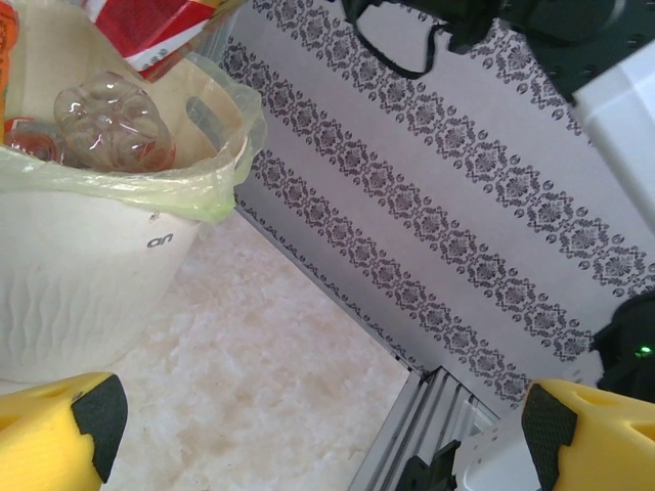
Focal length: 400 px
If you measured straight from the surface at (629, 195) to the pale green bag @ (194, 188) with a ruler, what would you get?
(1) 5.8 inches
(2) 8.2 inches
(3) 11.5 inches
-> 3
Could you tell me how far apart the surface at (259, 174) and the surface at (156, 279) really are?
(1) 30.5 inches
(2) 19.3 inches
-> 2
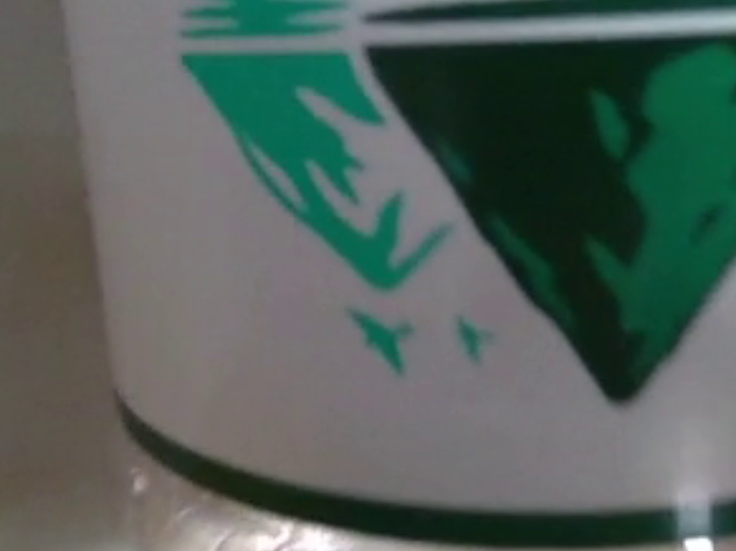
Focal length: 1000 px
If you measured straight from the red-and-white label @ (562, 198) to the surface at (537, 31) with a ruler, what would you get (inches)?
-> 0.3 inches.
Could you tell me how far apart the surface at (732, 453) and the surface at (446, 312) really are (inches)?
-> 0.6 inches.
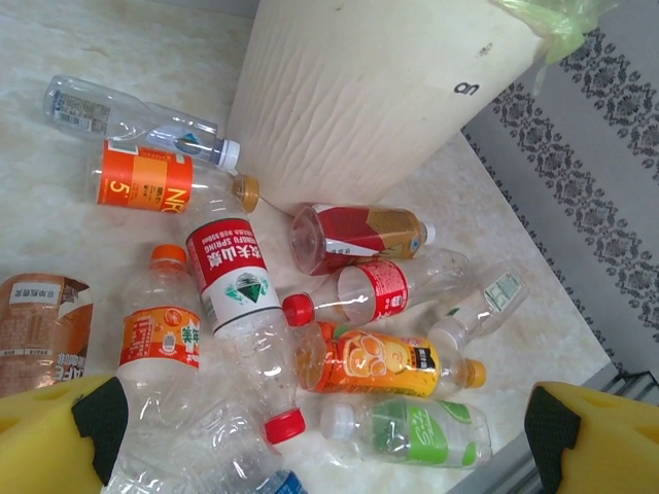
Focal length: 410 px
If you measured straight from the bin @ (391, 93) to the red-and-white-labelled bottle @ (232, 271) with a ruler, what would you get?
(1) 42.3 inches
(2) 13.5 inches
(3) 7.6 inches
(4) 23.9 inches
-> 3
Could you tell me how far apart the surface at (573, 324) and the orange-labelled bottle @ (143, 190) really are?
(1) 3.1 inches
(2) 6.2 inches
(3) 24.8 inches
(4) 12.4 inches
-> 3
